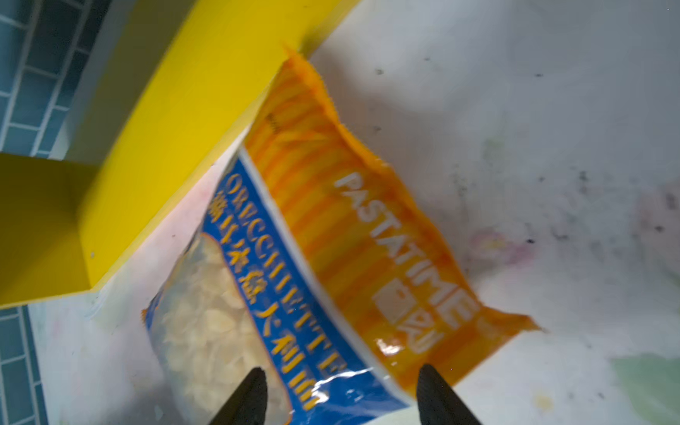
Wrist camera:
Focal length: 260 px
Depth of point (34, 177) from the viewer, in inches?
I'd say 14 in.
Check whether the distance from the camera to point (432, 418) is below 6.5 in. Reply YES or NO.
YES
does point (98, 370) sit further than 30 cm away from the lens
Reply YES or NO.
YES
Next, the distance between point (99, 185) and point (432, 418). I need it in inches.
~17 in
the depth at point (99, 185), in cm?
I'd say 34 cm.
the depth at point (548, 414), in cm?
Maybe 12 cm.
